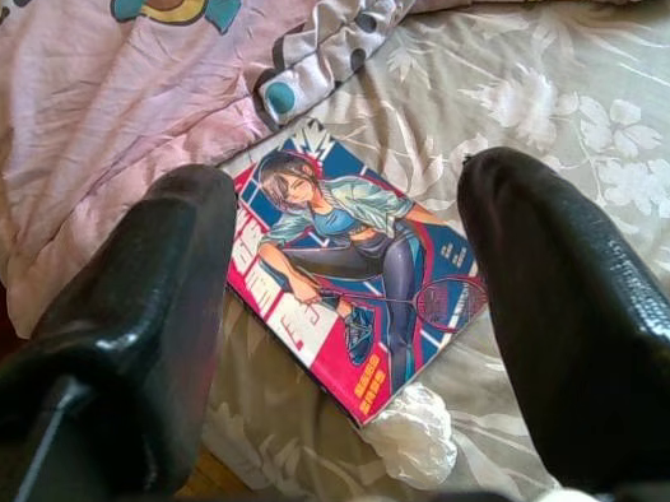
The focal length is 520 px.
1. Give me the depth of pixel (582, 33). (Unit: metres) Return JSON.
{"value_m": 0.523}
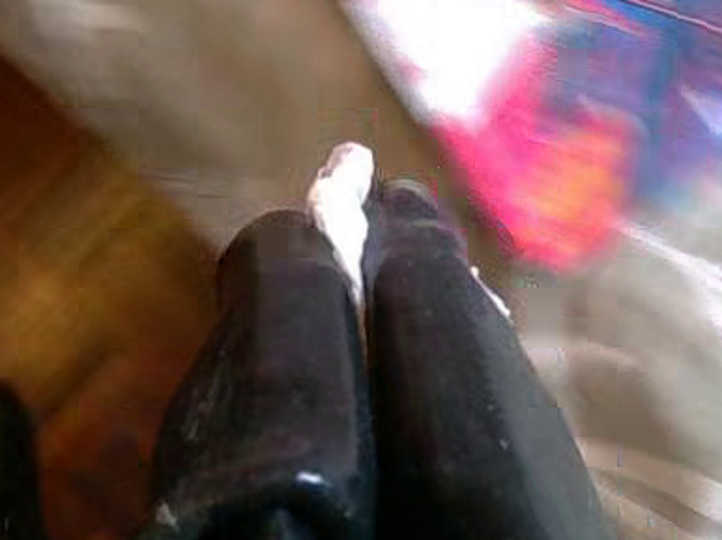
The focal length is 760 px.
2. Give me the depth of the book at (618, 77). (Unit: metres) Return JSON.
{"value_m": 0.218}
